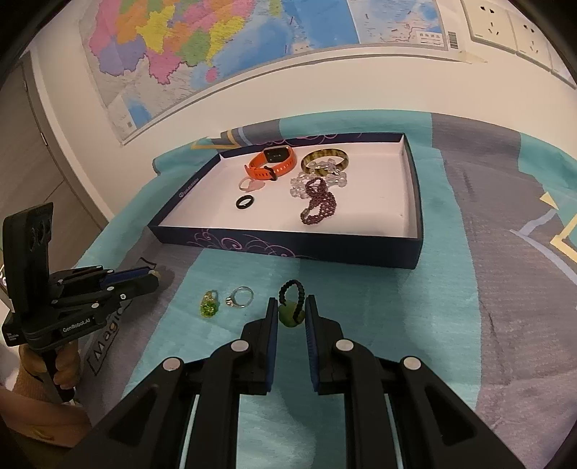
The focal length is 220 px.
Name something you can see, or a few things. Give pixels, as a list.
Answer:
- black-cord jade bead (290,312)

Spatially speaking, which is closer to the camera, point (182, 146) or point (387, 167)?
point (387, 167)

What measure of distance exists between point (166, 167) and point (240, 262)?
502 millimetres

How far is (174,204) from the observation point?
0.278 metres

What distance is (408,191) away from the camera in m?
0.193

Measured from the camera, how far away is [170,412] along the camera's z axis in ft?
0.149

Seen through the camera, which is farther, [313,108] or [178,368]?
[313,108]

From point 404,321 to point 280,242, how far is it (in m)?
0.106

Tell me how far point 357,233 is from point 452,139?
0.249 metres

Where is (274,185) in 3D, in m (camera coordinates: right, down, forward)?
(-0.019, -0.080, 0.266)

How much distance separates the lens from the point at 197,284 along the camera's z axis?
194 mm

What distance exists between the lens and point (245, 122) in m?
0.382

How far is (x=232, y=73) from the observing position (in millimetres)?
302

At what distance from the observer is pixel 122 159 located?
620mm

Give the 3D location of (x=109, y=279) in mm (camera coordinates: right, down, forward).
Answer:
(-177, 29, 162)

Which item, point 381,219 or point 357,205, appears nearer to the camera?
point 381,219

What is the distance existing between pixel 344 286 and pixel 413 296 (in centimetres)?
5.0

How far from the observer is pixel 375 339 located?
4.70 inches
